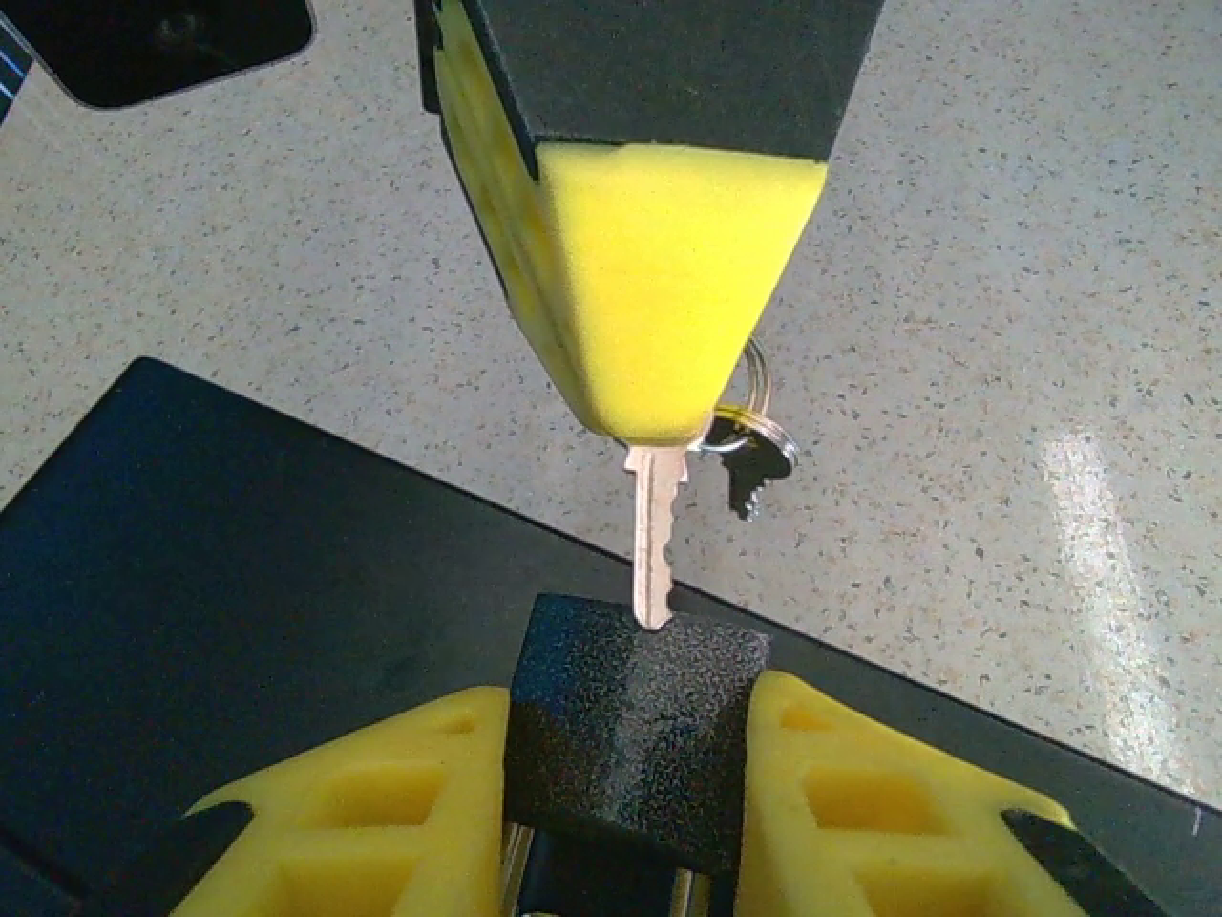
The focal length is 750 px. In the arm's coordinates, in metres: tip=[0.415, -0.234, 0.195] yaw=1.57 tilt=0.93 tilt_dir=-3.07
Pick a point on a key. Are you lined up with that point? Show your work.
Key: pixel (659, 467)
Going straight down, the gripper lands at: (621, 730)
Error right in the picture ≈ 0.006 m
Error up in the picture ≈ 0.033 m
Picture right, in the arm's axes = (cos(yaw), sin(yaw)) = (cos(1.57), sin(1.57)) = (0.001, 1.000)
Picture up, in the arm's axes = (-sin(yaw), cos(yaw)) = (-1.000, 0.001)
Move = error right × picture right + error up × picture up = 0.006 × (0.001, 1.000) + 0.033 × (-1.000, 0.001) = (-0.033, 0.006) m
Target = tip + move = (0.415, -0.234) + (-0.033, 0.006) = (0.382, -0.228) m
Length of the move = √((-0.033)² + 0.006²) = 0.034 m
Lined up (within 0.02 m)? 0.034 ≥ 0.02, so no
